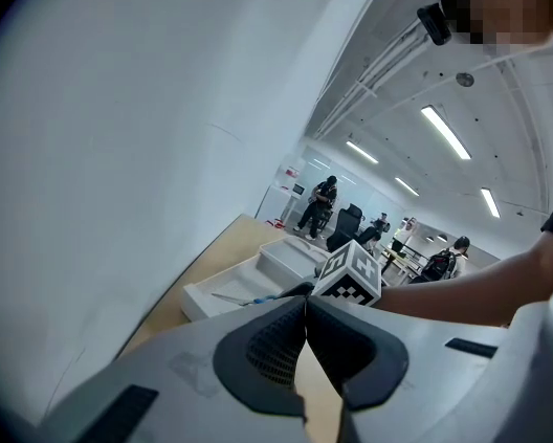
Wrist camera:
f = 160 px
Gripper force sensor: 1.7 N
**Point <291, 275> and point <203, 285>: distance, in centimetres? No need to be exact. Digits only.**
20

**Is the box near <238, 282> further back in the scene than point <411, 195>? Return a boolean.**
False

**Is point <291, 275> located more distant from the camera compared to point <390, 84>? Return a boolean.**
False

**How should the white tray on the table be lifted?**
Keep it level, gripping its rim.

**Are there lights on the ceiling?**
Yes, there are several long bright lights on the ceiling.

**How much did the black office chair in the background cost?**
Can't tell from the photo.

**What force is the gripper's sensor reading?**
The gripper's force sensor reads 1.7 N.

